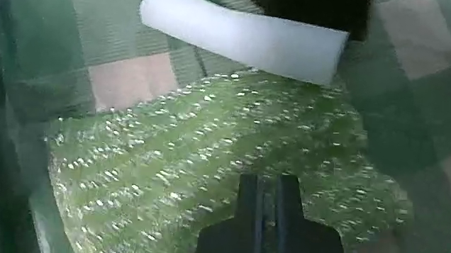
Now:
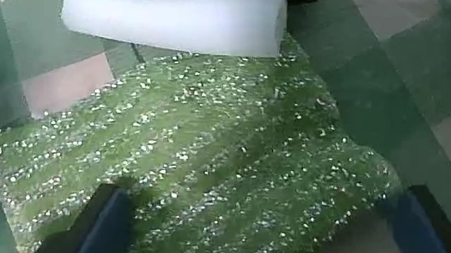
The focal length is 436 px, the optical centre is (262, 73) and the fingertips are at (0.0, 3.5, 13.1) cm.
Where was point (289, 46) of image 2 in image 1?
[337, 79]
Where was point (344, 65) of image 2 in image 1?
[375, 98]
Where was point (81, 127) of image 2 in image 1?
[144, 128]
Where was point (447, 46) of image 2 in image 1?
out of view
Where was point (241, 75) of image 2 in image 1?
[294, 99]
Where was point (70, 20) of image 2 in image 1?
[148, 19]
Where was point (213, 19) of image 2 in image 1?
[282, 45]
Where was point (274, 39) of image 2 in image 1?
[330, 72]
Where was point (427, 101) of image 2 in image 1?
[441, 140]
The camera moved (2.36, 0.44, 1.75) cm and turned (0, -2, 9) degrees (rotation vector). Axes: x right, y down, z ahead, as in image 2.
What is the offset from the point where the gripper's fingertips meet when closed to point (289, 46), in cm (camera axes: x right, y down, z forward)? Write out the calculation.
Same point in image 1: (337, 79)
Lens distortion: small
With the camera's turn undone = (337, 79) rotated by (0, 2, -9) degrees = (353, 66)
Disparity in x = 353 - 289 = 64 px
Pixels from centre = 353 - 262 = 91 px
Depth = (focal length * move right - pixels from centre * move ahead) / disparity = (436 * 2.36 - 91 * 1.75) / 64 = (1028.96 - 159.25) / 64 = 869.71 / 64 = 13.6 cm
Right of the camera = (x - centre x) * depth / focal length = (289 - 262) * 13.6 / 436 = 0.8 cm
Down from the camera = (y - centre y) * depth / focal length = (46 - 73) * 13.6 / 436 = -0.8 cm
Offset = (right, down, depth) - fingertips = (0.8, -0.8, 13.6) - (0.0, 3.5, 13.1) = (0.8, -4.3, 0.5) cm
Would the fingertips close on that exact spot? no
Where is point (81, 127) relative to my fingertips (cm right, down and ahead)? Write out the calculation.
Same point in image 1: (144, 128)
Lens distortion: too large to triangulate
Depth ≈ 11.7 cm
Right of the camera ≈ -5.2 cm
Down from the camera ≈ 1.6 cm
Offset = (right, down, depth) - fingertips = (-5.2, 1.6, 11.7) - (0.0, 3.5, 13.1) = (-5.2, -1.9, -1.4) cm
Would the fingertips close on that exact spot? no
